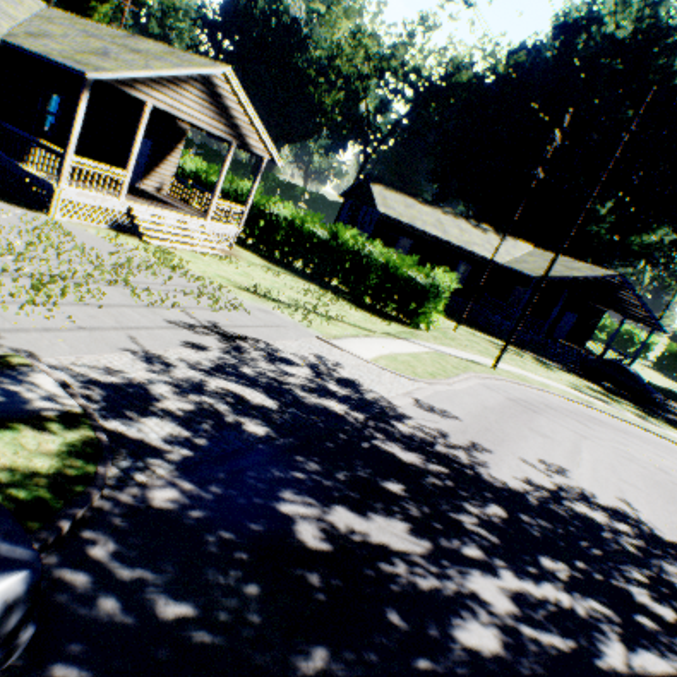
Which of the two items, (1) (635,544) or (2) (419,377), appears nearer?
(1) (635,544)

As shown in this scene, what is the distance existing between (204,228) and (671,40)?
2009 inches

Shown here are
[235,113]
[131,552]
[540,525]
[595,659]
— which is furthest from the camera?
[235,113]

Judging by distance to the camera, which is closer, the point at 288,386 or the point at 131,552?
the point at 131,552

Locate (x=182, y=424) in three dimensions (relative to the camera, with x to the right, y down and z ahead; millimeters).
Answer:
(-2400, 1316, 8106)

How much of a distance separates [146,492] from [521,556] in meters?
6.17

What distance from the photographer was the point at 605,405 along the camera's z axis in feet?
93.6

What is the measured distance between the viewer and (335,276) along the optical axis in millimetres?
28495

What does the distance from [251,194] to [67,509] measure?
2207 cm

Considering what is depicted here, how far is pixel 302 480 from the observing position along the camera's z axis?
26.8ft

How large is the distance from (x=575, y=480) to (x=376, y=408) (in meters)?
5.57

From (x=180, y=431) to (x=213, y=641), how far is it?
369cm

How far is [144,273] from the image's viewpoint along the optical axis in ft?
51.2

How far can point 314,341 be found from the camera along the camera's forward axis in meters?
16.4

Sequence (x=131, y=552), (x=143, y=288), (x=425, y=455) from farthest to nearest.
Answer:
(x=143, y=288) > (x=425, y=455) > (x=131, y=552)

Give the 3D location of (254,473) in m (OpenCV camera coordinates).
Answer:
(-1.23, 1.96, 7.72)

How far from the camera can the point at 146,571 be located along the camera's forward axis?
16.7 feet

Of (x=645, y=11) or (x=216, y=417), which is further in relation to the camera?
(x=645, y=11)

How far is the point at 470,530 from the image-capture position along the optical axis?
29.9ft

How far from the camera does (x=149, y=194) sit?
25.1 meters

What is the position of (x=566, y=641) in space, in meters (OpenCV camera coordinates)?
(2.93, 3.96, 7.29)

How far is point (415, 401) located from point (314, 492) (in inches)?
286

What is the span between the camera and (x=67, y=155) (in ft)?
54.5
